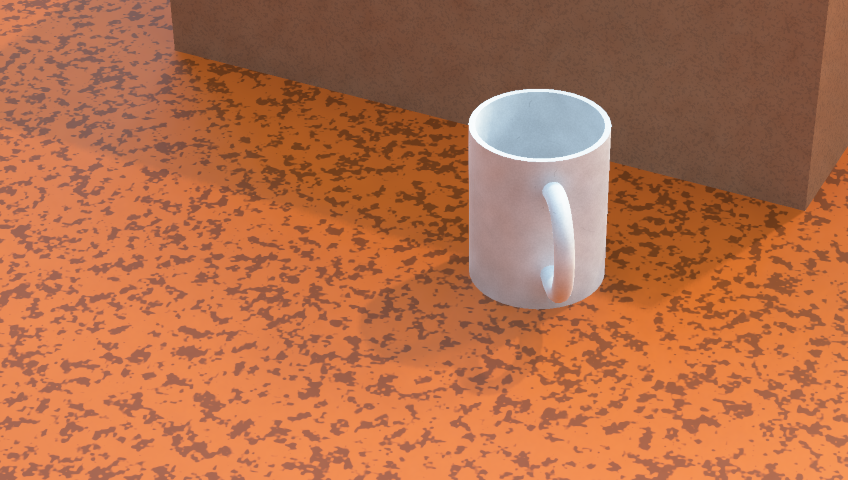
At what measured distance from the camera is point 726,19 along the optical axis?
3.334 ft

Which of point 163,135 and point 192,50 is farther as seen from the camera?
point 192,50

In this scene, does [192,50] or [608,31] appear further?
[192,50]

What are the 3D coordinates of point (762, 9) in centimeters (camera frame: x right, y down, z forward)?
(17.1, -11.7, 100.3)

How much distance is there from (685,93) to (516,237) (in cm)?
15.0

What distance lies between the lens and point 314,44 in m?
1.155

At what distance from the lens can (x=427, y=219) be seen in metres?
1.052

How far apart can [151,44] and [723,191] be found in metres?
0.372

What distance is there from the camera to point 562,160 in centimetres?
93.6

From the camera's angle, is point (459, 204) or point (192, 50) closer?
point (459, 204)

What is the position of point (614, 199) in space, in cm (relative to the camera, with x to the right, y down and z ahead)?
(10.2, -2.2, 106.5)

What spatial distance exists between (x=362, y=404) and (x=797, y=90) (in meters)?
0.284

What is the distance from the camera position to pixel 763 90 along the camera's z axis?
1027mm

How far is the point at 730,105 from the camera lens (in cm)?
104.2

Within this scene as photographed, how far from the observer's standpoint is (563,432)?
2.968 ft

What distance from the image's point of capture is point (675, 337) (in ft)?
3.159

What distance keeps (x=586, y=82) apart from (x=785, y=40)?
120 millimetres
